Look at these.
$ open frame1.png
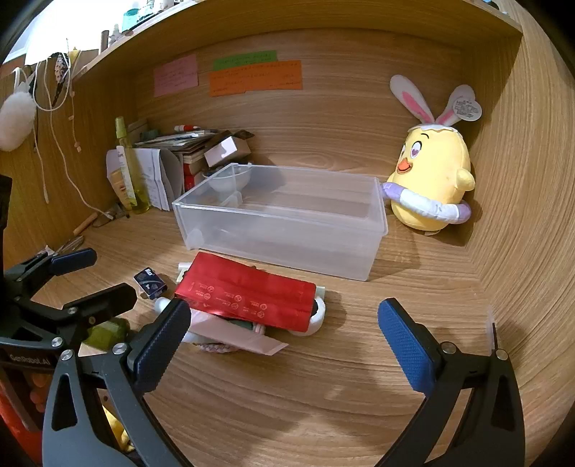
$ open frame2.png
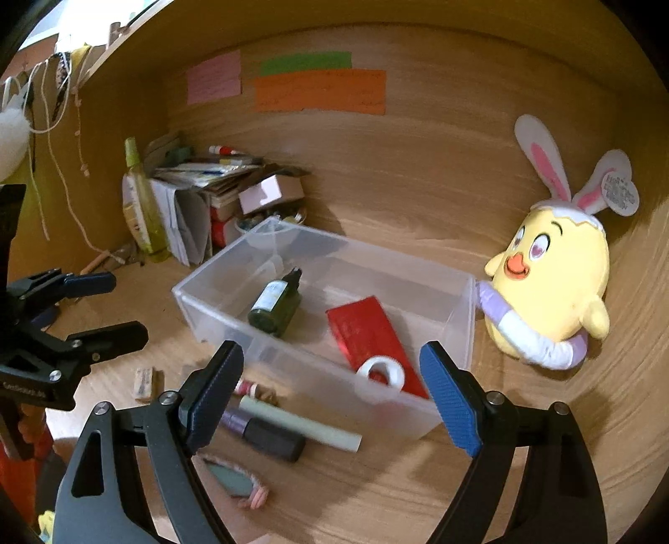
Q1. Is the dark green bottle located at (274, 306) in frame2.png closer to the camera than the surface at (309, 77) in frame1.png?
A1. Yes.

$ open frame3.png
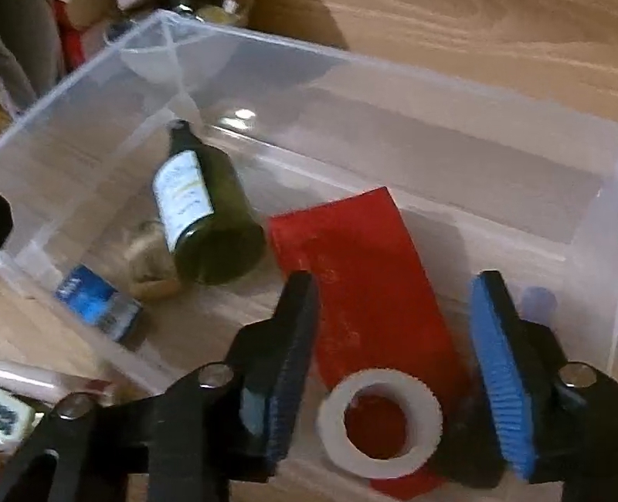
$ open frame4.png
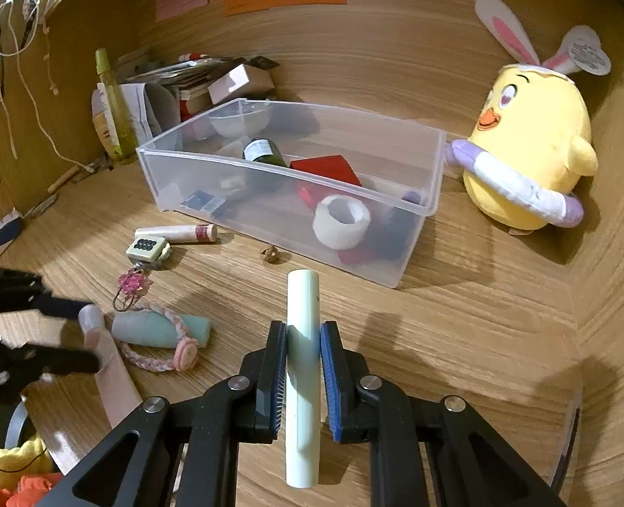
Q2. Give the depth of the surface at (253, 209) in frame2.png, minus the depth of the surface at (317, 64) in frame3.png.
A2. 0.147 m.

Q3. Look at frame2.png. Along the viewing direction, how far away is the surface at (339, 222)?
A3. About 0.402 m.

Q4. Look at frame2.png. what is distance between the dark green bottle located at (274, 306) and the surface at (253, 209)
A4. About 0.176 m.

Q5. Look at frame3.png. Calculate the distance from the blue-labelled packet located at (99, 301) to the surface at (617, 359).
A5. About 0.209 m.

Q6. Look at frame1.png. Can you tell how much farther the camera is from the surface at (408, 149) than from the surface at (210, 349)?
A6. About 0.109 m.

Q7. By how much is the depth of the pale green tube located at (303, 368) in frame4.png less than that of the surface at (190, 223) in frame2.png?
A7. 0.226 m.

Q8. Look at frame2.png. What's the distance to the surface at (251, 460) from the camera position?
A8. About 0.166 m.

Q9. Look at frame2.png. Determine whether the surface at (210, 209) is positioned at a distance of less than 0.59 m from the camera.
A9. Yes.

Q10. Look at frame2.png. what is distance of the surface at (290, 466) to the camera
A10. About 0.165 m.

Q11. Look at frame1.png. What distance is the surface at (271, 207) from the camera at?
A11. About 0.400 m.

